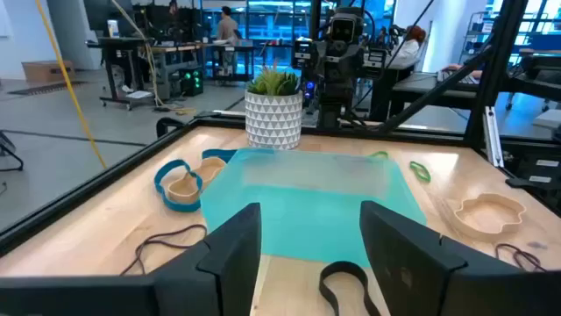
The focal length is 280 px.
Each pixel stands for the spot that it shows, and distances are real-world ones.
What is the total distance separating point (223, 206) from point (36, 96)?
240.64 inches

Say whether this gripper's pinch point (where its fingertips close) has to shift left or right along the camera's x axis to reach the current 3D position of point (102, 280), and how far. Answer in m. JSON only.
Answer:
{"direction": "left", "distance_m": 0.033}

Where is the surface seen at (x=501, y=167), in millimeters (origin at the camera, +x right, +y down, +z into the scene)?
(464, 13, 595)

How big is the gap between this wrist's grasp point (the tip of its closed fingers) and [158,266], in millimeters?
274

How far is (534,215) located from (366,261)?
0.315 metres

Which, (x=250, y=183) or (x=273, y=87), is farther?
(x=273, y=87)

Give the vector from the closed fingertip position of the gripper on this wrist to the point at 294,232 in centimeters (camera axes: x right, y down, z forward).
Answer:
(0.2, 5.9, 20.3)

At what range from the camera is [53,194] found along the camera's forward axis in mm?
2035

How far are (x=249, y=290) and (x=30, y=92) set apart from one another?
6.554m

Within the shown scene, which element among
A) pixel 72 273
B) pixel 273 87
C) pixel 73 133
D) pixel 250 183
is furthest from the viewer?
pixel 73 133

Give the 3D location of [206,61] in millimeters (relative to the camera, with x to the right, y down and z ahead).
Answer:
(-1372, -1789, 5079)

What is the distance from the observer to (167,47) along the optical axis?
14.097 feet

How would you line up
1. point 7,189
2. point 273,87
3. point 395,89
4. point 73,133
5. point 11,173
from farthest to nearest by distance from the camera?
point 73,133 → point 11,173 → point 7,189 → point 395,89 → point 273,87

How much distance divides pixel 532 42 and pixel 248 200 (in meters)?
4.640

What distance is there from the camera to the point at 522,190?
0.510 metres

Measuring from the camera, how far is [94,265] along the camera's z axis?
314 mm

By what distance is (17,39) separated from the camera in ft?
15.917

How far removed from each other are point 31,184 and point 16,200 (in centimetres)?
23.9

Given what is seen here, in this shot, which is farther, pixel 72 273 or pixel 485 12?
pixel 485 12

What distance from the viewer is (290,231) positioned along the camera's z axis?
31.2cm

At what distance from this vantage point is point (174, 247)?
0.347 m

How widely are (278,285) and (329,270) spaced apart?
5.9 centimetres

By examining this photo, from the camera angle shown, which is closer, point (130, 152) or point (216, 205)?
point (216, 205)

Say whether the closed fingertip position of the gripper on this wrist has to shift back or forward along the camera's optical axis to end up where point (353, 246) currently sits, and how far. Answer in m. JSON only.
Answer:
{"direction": "forward", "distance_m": 0.199}

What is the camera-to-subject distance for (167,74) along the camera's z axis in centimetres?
445.9

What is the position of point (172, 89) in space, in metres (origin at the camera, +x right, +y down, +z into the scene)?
(-1.828, -1.169, 4.674)

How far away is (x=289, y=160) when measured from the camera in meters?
0.475
